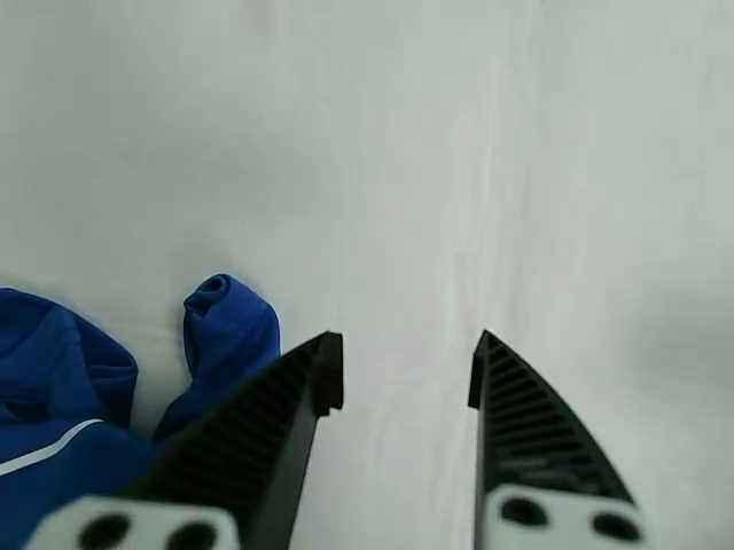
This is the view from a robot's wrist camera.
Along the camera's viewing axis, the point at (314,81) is 22.5cm out.
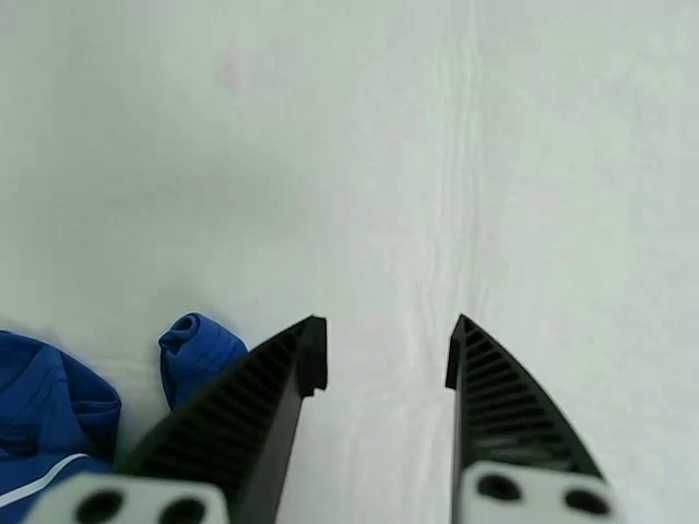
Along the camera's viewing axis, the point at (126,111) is 24.7cm out.
